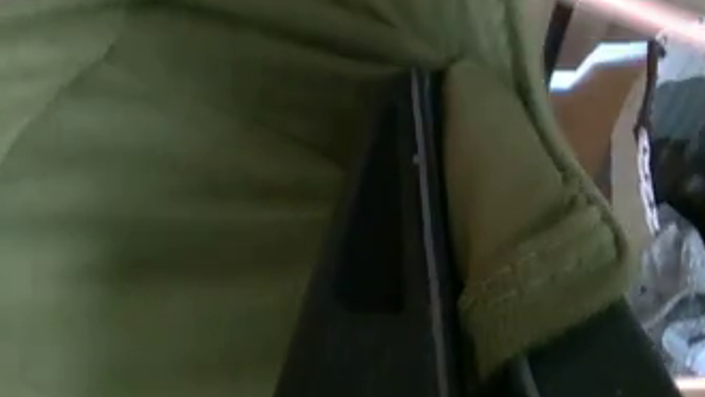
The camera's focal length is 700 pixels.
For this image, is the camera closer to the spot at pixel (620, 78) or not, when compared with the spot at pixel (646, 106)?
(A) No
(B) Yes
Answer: A
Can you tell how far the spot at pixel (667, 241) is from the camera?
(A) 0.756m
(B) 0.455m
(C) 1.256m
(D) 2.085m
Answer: A
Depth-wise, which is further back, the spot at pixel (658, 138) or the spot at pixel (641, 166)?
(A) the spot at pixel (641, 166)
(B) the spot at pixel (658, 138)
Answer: B
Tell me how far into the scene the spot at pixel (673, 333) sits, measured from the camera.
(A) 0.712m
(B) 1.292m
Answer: A
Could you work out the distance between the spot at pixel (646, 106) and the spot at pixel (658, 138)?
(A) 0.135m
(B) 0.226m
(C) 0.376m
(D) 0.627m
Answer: C
